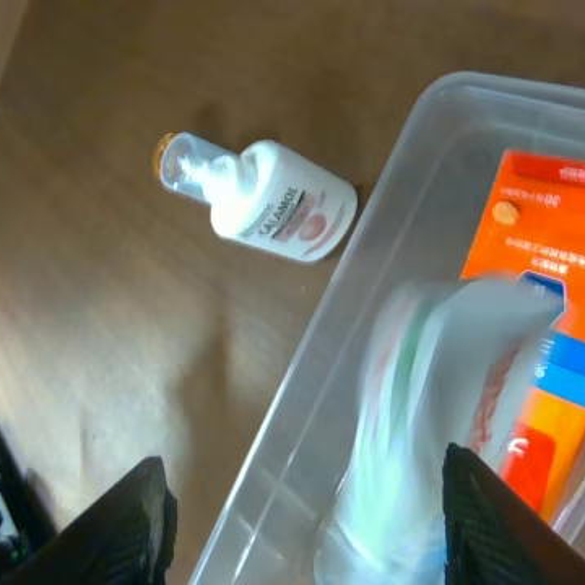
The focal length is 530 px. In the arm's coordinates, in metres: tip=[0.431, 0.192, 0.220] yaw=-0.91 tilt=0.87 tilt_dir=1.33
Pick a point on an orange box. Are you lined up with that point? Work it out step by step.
Orange box: at (582, 218)
Going straight down, the gripper lands at: (493, 441)
Gap right in the picture ≈ 0.038 m
Gap up in the picture ≈ 0.085 m
Picture right, in the arm's axes = (cos(yaw), sin(yaw)) = (cos(-0.91), sin(-0.91)) = (0.614, -0.790)
Picture up, in the arm's axes = (-sin(yaw), cos(yaw)) = (0.790, 0.614)
Move = gap right × picture right + gap up × picture up = 0.038 × (0.614, -0.790) + 0.085 × (0.790, 0.614) = (0.090, 0.022) m
New position = tip + move = (0.431, 0.192) + (0.090, 0.022) = (0.521, 0.214) m
Length of the move = √(0.090² + 0.022²) = 0.093 m
Lined up (within 0.02 m)? 0.093 ≥ 0.02, so no
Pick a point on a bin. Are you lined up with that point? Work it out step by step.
Bin: at (480, 114)
Going straight down, the gripper lands at: (493, 441)
Gap right in the picture ≈ 0.003 m
Gap up in the picture ≈ 0.142 m
Picture right, in the arm's axes = (cos(yaw), sin(yaw)) = (cos(-0.91), sin(-0.91)) = (0.614, -0.790)
Picture up, in the arm's axes = (-sin(yaw), cos(yaw)) = (0.790, 0.614)
Move = gap right × picture right + gap up × picture up = 0.003 × (0.614, -0.790) + 0.142 × (0.790, 0.614) = (0.114, 0.085) m
New position = tip + move = (0.431, 0.192) + (0.114, 0.085) = (0.545, 0.277) m
Length of the move = √(0.114² + 0.085²) = 0.142 m
Lined up (within 0.02 m)? 0.142 ≥ 0.02, so no
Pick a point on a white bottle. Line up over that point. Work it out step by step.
White bottle: at (281, 203)
Going straight down, the gripper lands at: (493, 441)
Gap right in the picture ≈ -0.115 m
Gap up in the picture ≈ 0.129 m
Picture right, in the arm's axes = (cos(yaw), sin(yaw)) = (cos(-0.91), sin(-0.91)) = (0.614, -0.790)
Picture up, in the arm's axes = (-sin(yaw), cos(yaw)) = (0.790, 0.614)
Move = gap right × picture right + gap up × picture up = -0.115 × (0.614, -0.790) + 0.129 × (0.790, 0.614) = (0.031, 0.170) m
New position = tip + move = (0.431, 0.192) + (0.031, 0.170) = (0.462, 0.362) m
Length of the move = √(0.031² + 0.170²) = 0.173 m
Lined up before the move (within 0.02 m)? 0.173 ≥ 0.02, so no
